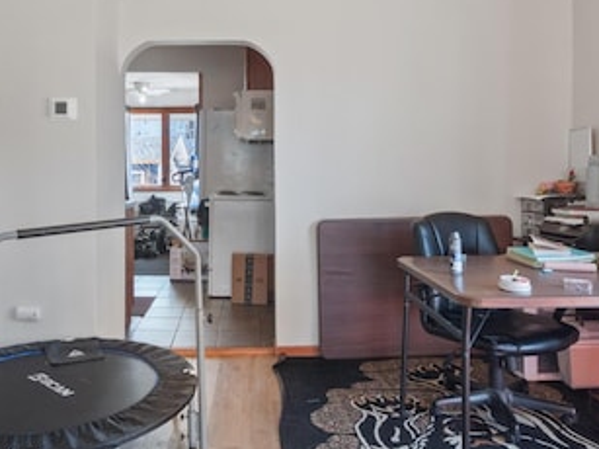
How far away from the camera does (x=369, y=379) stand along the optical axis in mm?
3162

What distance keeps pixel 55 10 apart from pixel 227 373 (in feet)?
7.66

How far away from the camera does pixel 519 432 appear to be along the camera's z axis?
8.59 feet

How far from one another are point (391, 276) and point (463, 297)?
1.55 meters

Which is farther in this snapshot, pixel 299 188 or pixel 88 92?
pixel 299 188

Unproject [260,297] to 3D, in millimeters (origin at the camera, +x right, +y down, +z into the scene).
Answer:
(-390, 653, 4843)

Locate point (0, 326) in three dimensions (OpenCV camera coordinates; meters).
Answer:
(-1.69, 0.57, 2.81)

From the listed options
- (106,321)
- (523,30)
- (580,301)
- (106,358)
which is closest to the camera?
(580,301)

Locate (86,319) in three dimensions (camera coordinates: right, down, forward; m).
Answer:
(-1.20, 0.52, 2.84)

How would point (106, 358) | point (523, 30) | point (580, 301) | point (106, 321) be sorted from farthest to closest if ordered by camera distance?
1. point (523, 30)
2. point (106, 321)
3. point (106, 358)
4. point (580, 301)

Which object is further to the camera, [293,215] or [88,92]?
[293,215]

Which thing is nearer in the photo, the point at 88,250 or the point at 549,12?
the point at 88,250

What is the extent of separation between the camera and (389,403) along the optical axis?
2866mm

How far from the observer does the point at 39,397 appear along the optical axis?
82.4 inches

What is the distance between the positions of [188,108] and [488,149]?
6096mm

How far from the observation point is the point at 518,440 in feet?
8.32

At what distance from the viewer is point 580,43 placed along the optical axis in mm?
3456

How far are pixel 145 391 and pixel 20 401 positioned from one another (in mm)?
495

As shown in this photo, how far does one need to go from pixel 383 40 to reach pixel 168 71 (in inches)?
155

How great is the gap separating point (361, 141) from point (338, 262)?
0.82 metres

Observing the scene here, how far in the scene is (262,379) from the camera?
3.13 meters

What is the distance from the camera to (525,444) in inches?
99.6

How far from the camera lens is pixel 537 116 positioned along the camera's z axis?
357 cm
